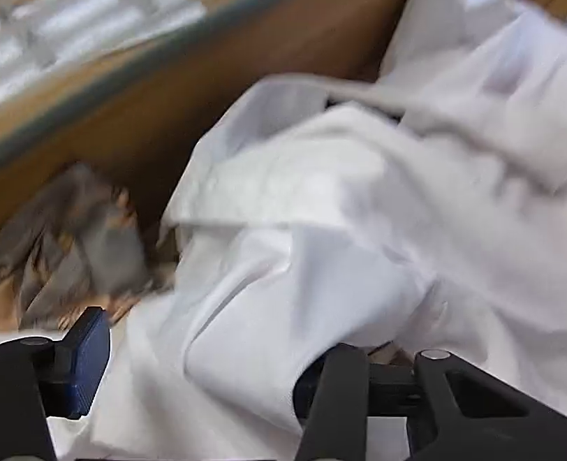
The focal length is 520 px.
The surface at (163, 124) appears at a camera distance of 35 centimeters.
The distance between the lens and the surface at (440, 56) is 48 centimeters.
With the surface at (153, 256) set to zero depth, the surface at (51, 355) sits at -26 centimeters.
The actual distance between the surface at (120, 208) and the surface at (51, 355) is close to 25 centimeters.
